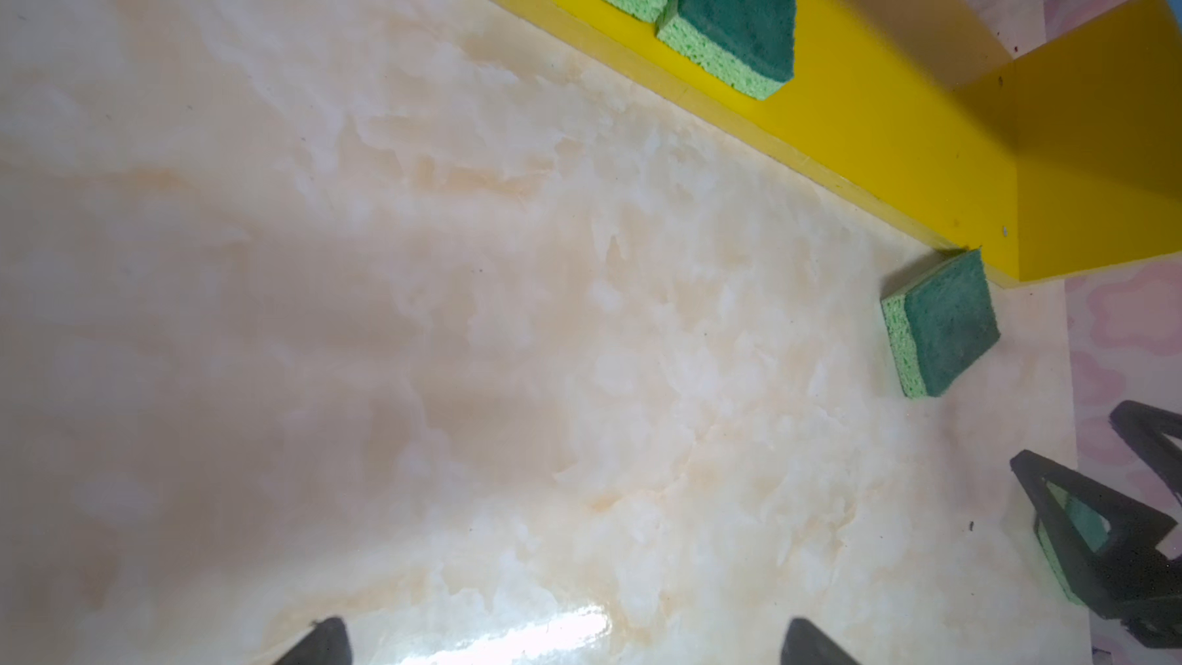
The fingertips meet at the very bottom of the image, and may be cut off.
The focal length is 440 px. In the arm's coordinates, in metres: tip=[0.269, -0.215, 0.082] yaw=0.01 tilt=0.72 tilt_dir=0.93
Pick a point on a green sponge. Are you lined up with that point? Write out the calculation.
Green sponge: pixel (938, 315)
Going straight down, the gripper lands at: (458, 557)
Error right in the picture ≈ 0.325 m
Error up in the picture ≈ 0.117 m
Picture right, in the arm's axes = (cos(yaw), sin(yaw)) = (cos(0.01), sin(0.01)) = (1.000, 0.010)
Picture up, in the arm's axes = (-sin(yaw), cos(yaw)) = (-0.010, 1.000)
Move = error right × picture right + error up × picture up = 0.325 × (1.000, 0.010) + 0.117 × (-0.010, 1.000) = (0.324, 0.120) m
Goal = tip + move = (0.269, -0.215) + (0.324, 0.120) = (0.593, -0.095) m
Distance to move = √(0.324² + 0.120²) = 0.346 m
Lined up (within 0.02 m)? 0.346 ≥ 0.02, so no
